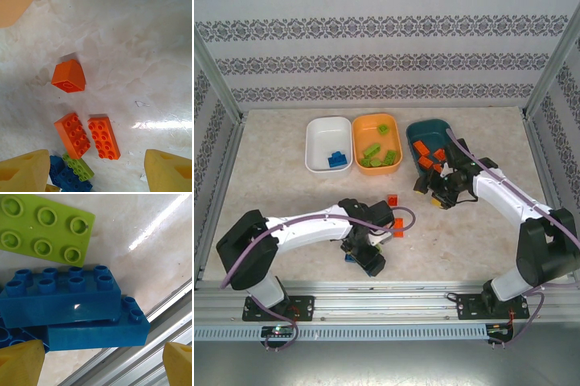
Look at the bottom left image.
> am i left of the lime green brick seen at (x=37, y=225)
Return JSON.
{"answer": false}
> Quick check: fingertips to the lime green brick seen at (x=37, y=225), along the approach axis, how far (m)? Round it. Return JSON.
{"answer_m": 0.02}
